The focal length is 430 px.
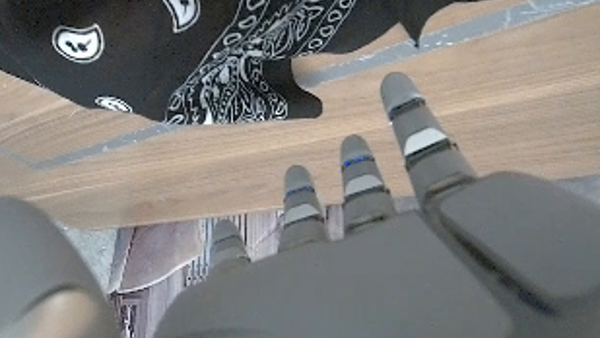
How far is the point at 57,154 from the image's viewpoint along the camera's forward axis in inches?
21.31

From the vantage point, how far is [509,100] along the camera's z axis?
1.267ft

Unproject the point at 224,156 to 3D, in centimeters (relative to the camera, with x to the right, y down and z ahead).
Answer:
(-9.4, -1.5, 51.3)

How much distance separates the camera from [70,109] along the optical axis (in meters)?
0.434

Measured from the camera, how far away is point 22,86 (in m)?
0.399

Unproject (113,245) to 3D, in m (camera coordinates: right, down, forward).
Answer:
(-0.421, 0.158, 0.929)

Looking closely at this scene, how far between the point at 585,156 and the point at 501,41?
20.0 centimetres

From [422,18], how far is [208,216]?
51.6 centimetres

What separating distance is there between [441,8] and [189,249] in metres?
0.585

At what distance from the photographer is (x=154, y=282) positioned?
29.71 inches

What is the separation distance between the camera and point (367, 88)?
37.9cm

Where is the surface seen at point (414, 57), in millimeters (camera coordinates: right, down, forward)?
(84, -79, 341)

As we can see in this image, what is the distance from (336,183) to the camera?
0.558 meters

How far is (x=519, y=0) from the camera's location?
291mm

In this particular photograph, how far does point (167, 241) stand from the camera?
30.42 inches

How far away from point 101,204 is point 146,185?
15.9 centimetres
